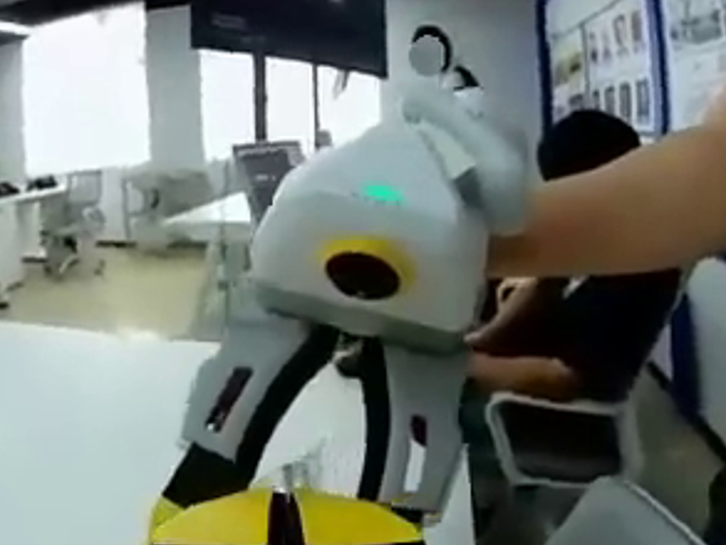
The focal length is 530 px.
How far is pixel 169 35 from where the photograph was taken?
4.574 m

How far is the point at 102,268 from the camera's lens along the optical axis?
167.84 inches

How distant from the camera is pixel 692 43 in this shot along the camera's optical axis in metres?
1.729

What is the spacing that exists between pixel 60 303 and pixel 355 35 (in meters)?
3.176

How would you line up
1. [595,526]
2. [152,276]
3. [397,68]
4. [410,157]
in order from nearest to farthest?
[410,157] < [595,526] < [152,276] < [397,68]

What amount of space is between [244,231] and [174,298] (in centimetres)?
152.3

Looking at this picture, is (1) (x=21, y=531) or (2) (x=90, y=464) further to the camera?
(2) (x=90, y=464)

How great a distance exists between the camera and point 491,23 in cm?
428.8

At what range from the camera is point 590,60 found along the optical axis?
9.891 ft

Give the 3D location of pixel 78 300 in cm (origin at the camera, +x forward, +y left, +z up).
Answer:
(335.7, 202.1, -22.5)

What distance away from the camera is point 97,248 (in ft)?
15.273

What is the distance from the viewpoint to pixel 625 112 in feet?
8.415

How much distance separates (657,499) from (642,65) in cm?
198.4

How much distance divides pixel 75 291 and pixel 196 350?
3341mm

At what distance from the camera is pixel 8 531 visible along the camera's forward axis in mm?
381

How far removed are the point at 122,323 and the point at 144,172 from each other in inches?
84.75

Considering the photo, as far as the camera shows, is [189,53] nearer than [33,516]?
No

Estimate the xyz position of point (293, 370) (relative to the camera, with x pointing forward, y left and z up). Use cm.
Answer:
(18.4, 2.4, -3.5)

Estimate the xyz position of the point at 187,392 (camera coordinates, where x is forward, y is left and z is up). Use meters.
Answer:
(0.712, 0.249, -0.176)

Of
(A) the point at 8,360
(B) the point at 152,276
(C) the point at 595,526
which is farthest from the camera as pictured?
(B) the point at 152,276

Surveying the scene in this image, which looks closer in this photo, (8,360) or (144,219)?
(8,360)

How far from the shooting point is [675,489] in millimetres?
1533

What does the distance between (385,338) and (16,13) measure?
5.961 m
